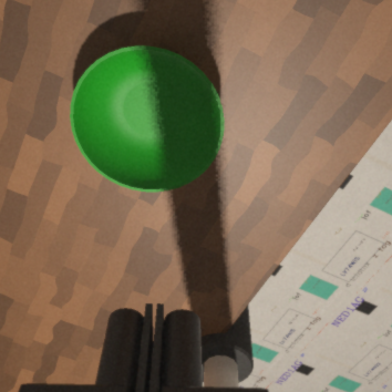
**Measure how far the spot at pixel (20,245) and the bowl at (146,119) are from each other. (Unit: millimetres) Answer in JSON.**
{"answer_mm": 234}

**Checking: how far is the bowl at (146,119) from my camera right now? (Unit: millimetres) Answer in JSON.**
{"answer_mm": 437}

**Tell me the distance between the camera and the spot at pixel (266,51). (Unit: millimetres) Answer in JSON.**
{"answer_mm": 403}

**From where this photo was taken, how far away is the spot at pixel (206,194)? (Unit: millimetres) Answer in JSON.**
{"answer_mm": 484}

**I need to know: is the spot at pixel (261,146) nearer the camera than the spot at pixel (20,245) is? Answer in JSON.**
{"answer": true}

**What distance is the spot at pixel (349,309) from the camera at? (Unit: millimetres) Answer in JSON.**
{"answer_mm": 1619}

